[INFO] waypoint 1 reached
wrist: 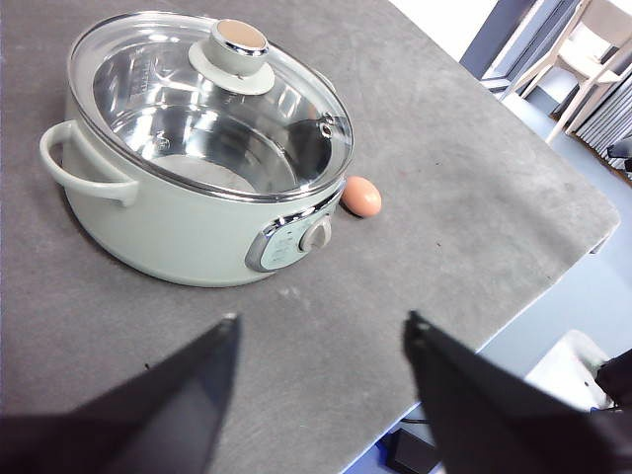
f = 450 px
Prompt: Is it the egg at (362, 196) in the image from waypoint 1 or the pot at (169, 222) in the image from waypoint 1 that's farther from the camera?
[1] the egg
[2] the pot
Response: 1

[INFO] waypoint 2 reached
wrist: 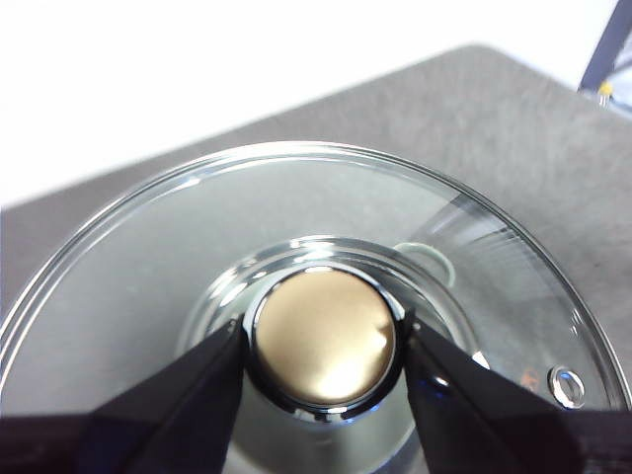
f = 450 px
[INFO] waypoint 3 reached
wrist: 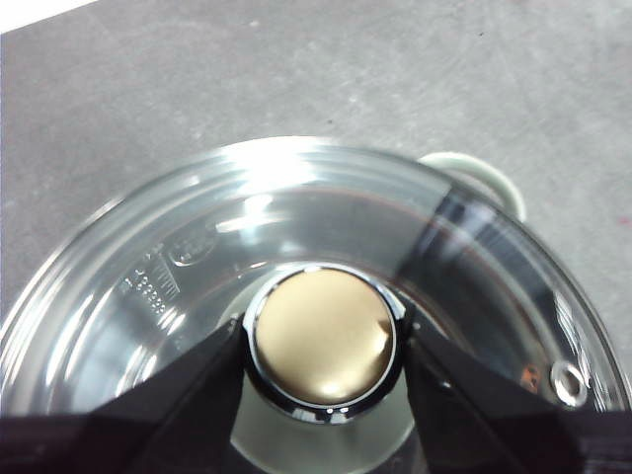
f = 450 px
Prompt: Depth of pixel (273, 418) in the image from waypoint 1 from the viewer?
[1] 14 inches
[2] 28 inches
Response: 1

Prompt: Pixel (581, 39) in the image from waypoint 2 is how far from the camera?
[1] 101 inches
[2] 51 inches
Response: 2

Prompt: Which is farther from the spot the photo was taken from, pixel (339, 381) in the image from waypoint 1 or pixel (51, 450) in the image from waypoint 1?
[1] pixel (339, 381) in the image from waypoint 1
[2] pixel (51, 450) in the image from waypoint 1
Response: 1

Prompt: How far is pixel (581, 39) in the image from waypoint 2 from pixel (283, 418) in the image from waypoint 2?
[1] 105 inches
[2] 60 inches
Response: 2

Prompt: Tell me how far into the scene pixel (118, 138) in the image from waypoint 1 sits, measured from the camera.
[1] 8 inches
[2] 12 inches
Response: 2

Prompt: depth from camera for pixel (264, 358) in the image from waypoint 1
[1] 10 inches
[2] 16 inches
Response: 2

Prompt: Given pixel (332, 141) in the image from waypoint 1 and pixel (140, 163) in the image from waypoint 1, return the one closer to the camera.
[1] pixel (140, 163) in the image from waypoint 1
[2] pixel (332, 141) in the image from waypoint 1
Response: 1

